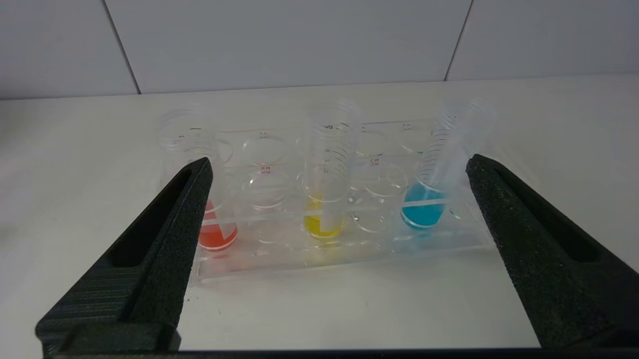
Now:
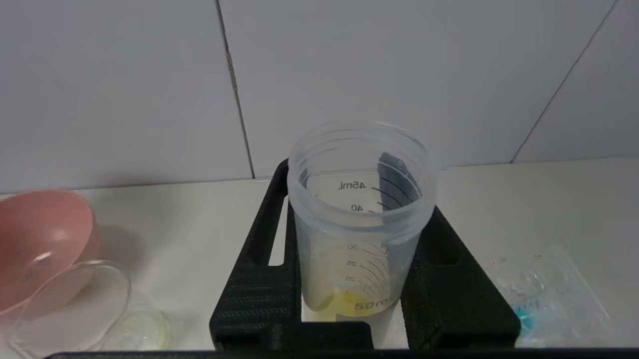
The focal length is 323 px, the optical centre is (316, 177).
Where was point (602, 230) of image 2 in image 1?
[533, 134]
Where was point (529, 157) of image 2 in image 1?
[458, 71]
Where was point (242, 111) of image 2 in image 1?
out of view
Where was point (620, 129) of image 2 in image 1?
[548, 36]
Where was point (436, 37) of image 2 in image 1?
out of view
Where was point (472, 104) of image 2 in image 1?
out of view
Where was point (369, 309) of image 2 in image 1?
moved
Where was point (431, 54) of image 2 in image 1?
out of view
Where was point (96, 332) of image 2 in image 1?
out of view
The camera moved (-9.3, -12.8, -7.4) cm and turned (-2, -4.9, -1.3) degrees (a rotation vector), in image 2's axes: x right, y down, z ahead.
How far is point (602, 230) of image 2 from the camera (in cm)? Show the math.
Match in image 1: (533, 134)
Lens distortion: small
Corrected for the turn = (533, 134) rotated by (2, 4.9, 1.3) degrees = (578, 125)
Parallax in y = 125 - 230 = -105 px
Pixels from centre = 125 - 177 = -52 px
Depth = (focal length × move down - pixels from centre × move ahead) / parallax = (323 × (-12.8) - (-52) × (-7.4)) / (-105) = (-4134.4 - 384.8) / (-105) = -4519.2 / (-105) = 43.0 cm
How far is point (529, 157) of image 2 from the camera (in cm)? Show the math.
Match in image 1: (458, 71)
Lens distortion: small
Corrected for the turn = (458, 71) rotated by (2, 4.9, 1.3) degrees = (497, 57)
Parallax in y = 57 - 157 = -100 px
Pixels from centre = 57 - 177 = -120 px
Depth = (focal length × move down - pixels from centre × move ahead) / parallax = (323 × (-12.8) - (-120) × (-7.4)) / (-100) = (-4134.4 - 888) / (-100) = -5022.4 / (-100) = 50.2 cm
